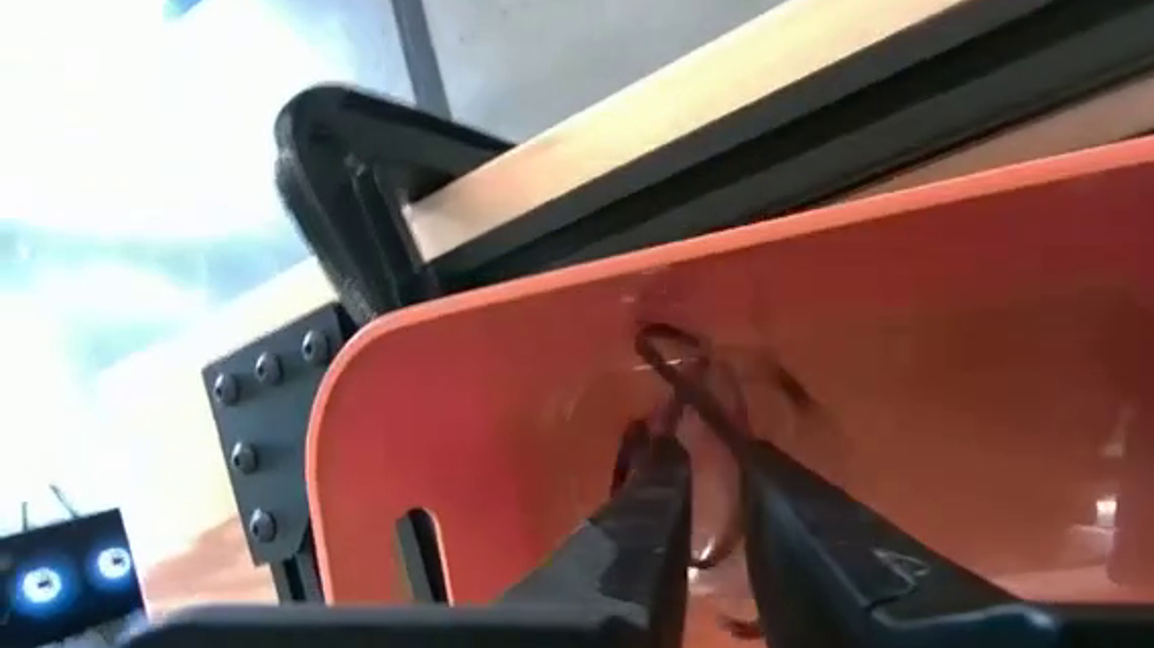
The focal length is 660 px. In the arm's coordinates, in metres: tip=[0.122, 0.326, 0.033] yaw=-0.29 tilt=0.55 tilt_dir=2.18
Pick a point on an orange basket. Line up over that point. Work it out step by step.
Orange basket: pixel (976, 328)
Spot straight below the gripper: (764, 446)
Offset right in the image ≈ 0.039 m
Offset up in the image ≈ 0.023 m
Image right, in the arm's axes = (cos(yaw), sin(yaw)) = (cos(-0.29), sin(-0.29)) = (0.958, -0.286)
Image up, in the arm's axes = (-sin(yaw), cos(yaw)) = (0.286, 0.958)
Move = offset right × image right + offset up × image up = 0.039 × (0.958, -0.286) + 0.023 × (0.286, 0.958) = (0.044, 0.011) m
Goal = tip + move = (0.122, 0.326) + (0.044, 0.011) = (0.166, 0.337) m
Length of the move = √(0.044² + 0.011²) = 0.045 m
Lined up before the move (within 0.02 m)? 0.045 ≥ 0.02, so no
